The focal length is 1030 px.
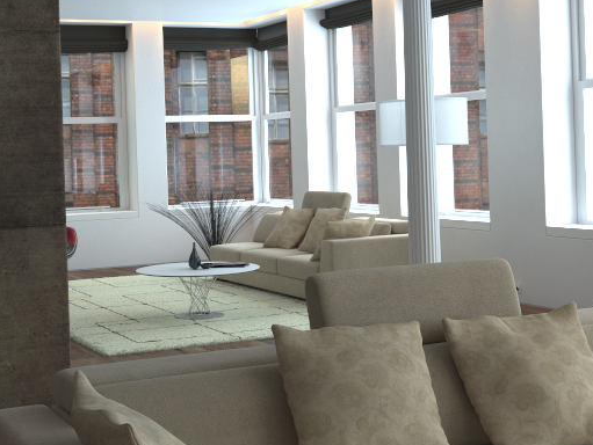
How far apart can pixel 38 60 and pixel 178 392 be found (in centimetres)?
272

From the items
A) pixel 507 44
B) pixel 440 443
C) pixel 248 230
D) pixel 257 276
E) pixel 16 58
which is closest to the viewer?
pixel 440 443

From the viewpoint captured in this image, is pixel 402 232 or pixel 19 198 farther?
pixel 402 232

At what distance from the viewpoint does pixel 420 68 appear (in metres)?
5.92

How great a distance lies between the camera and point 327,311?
130 inches

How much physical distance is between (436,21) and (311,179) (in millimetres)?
2578

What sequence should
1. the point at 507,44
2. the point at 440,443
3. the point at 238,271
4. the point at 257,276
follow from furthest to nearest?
the point at 257,276, the point at 507,44, the point at 238,271, the point at 440,443

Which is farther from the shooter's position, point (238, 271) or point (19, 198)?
point (238, 271)

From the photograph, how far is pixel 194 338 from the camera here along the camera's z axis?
24.4 ft

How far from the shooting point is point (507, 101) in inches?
349

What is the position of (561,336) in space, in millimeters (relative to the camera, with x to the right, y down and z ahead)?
(860, 370, 3494)

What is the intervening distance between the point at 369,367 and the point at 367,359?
1.1 inches

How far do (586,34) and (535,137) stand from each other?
930 millimetres

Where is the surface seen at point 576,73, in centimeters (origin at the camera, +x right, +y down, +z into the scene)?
(228, -123, 861)

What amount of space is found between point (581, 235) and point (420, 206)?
8.89 feet

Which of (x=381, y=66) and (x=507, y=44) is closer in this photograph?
(x=507, y=44)

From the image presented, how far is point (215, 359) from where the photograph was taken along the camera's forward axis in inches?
127

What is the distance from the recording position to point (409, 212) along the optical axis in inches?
238

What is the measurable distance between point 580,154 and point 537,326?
5413mm

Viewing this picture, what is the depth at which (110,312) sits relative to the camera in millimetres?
8777

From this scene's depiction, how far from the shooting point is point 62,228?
5.26 metres

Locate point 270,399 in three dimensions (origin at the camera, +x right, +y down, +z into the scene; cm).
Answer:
(-8, 52, 309)

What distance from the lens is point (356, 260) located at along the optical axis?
346 inches
